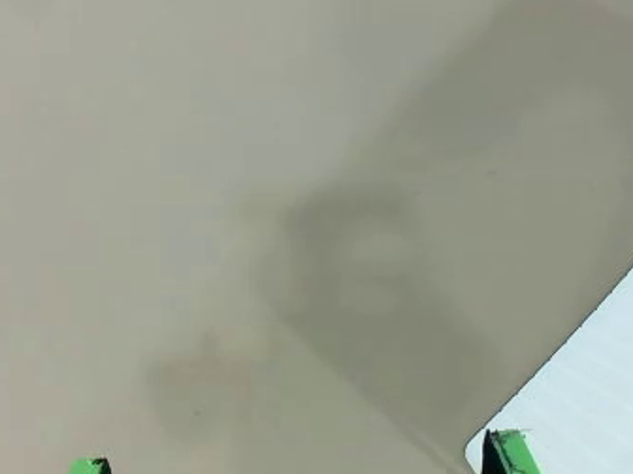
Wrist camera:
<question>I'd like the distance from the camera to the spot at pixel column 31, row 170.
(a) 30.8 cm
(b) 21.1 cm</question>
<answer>(a) 30.8 cm</answer>
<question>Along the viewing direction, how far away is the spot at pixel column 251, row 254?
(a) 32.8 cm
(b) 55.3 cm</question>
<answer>(a) 32.8 cm</answer>
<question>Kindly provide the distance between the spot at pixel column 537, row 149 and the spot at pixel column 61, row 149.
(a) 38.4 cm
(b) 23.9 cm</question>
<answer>(b) 23.9 cm</answer>
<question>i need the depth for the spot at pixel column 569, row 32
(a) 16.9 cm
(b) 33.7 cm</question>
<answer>(b) 33.7 cm</answer>
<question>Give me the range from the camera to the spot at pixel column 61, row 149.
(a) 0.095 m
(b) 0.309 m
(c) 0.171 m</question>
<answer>(b) 0.309 m</answer>
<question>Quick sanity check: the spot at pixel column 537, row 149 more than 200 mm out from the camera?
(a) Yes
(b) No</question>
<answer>(a) Yes</answer>
